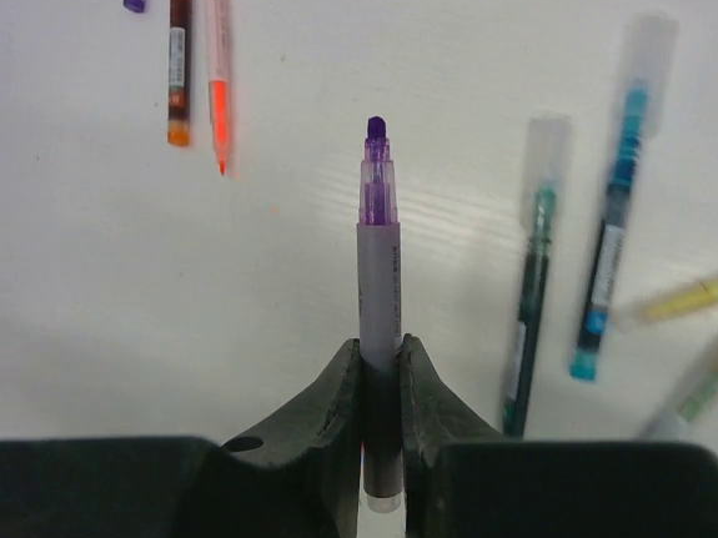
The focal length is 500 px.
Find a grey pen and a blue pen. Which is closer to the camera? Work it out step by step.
Grey pen: pixel (378, 226), depth ≈ 11.7 cm
Blue pen: pixel (653, 33), depth ≈ 19.0 cm
Depths: 11.7 < 19.0
Answer: grey pen
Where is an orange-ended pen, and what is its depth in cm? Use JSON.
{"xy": [217, 23], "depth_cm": 24.8}
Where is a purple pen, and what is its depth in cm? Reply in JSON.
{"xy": [137, 4], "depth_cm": 26.3}
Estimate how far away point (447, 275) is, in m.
0.212
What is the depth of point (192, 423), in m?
0.249
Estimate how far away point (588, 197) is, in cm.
19.6
